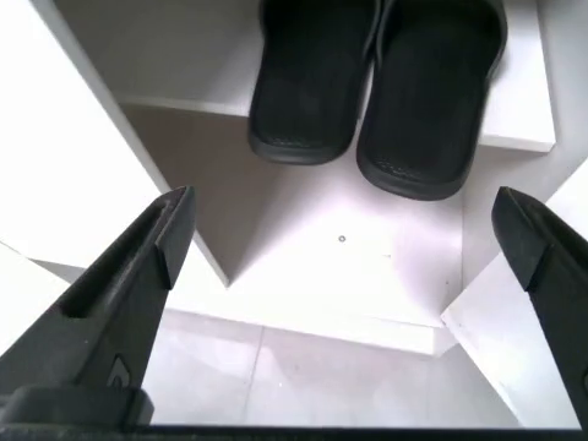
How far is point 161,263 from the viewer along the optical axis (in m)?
0.10

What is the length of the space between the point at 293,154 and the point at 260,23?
0.11 metres

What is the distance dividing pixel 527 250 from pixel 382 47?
0.20 meters

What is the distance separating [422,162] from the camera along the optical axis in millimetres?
236

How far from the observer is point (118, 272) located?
8.9 cm

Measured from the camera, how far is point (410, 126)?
245mm

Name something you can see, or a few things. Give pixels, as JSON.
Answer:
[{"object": "cabinet", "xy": [347, 276]}]

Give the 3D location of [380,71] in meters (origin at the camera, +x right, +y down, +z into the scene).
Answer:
(0.056, -0.097, 0.256)

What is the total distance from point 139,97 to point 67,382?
26.8cm

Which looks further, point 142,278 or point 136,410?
point 142,278

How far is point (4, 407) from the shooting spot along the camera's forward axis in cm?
6.3

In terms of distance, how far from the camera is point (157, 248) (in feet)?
0.32

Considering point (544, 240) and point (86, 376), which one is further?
point (544, 240)

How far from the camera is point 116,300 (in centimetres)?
8.0

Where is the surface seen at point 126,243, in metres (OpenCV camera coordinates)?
(-0.039, 0.005, 0.096)

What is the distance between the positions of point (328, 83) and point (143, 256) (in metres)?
0.20

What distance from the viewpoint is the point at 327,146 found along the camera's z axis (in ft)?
0.79
